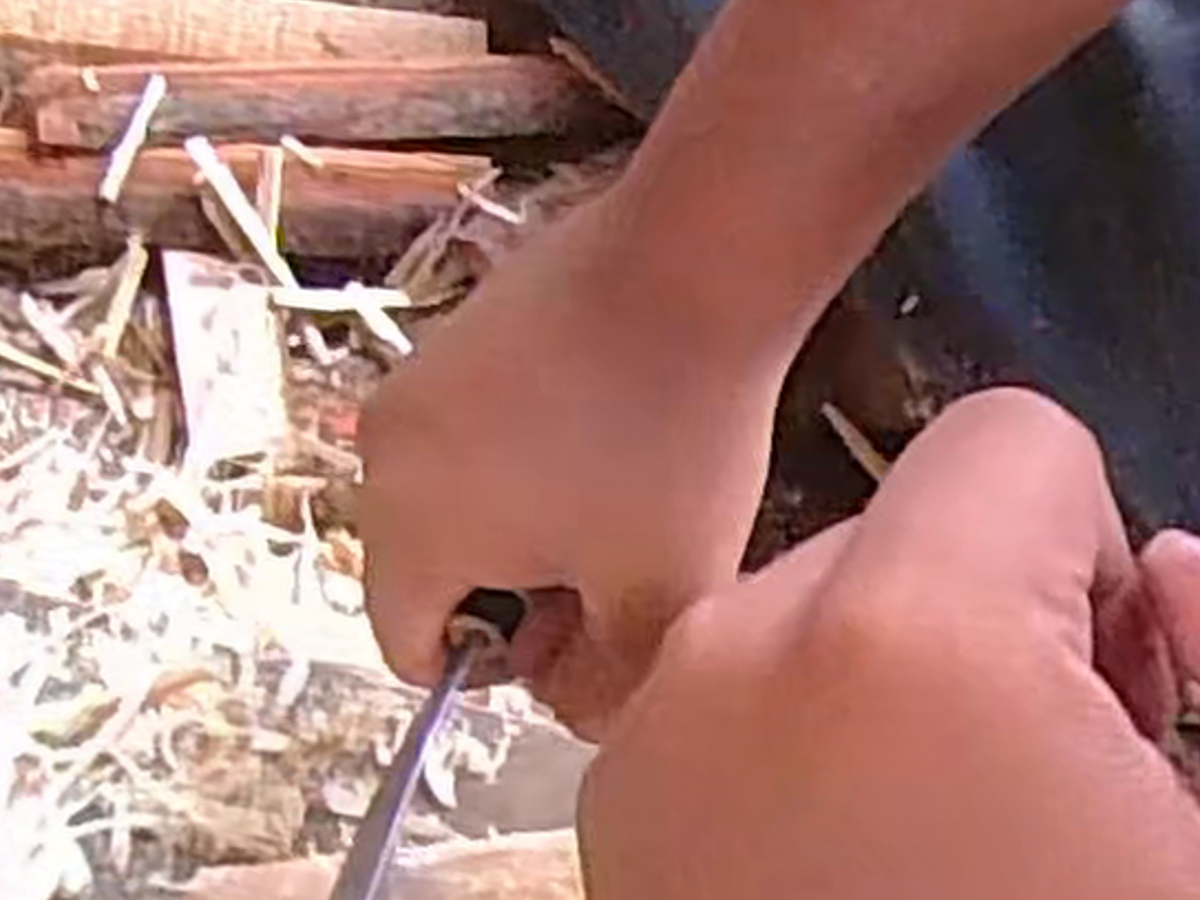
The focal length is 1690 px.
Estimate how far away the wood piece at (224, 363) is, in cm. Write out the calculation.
Opposite edges: (182, 252), (209, 475)
Physical size ~ 8.1 cm
Size in pixels = sqrt((209 - 182)**2 + (475 - 252)**2) = 225 px
Depth = focal length * physical size / size in pixels = 1690 * 8.1 / 225 = 60.8 cm
